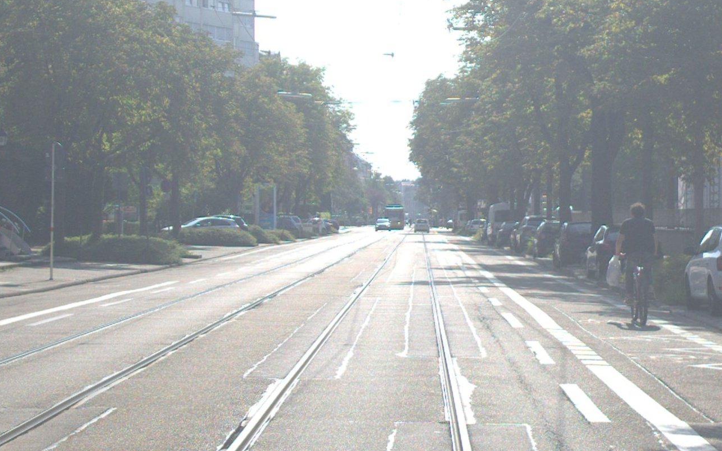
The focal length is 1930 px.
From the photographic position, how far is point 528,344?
22.2m

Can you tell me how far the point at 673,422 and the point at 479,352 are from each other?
23.3 ft

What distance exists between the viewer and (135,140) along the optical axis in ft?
241

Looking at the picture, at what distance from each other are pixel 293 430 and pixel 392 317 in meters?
14.5

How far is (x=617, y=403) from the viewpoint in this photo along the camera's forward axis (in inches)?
614

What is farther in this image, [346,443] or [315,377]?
[315,377]

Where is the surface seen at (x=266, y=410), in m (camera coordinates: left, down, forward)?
(0.73, 1.42, 14.92)

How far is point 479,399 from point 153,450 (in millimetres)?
4474

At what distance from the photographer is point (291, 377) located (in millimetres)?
17778

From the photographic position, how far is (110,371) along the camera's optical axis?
18.4 m

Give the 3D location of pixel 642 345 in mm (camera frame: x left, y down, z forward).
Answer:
(-3285, 1393, 22521)

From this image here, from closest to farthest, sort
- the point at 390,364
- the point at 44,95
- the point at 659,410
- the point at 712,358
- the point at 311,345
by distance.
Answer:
the point at 659,410 < the point at 390,364 < the point at 712,358 < the point at 311,345 < the point at 44,95

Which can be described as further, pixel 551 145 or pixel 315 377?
pixel 551 145

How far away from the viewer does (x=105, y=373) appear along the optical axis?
18.3 m

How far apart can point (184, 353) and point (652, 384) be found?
5.69 metres

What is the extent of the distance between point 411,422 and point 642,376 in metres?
4.69

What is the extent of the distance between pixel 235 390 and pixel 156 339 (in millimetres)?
6548

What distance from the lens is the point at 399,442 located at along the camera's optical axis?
42.4 feet

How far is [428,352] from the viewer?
21086 millimetres

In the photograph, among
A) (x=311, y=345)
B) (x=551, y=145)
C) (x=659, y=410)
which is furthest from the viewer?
(x=551, y=145)

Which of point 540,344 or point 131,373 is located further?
point 540,344

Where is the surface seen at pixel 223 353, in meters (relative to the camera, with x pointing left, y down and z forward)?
(1.47, 1.36, 20.81)

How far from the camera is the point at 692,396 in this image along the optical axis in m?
16.0
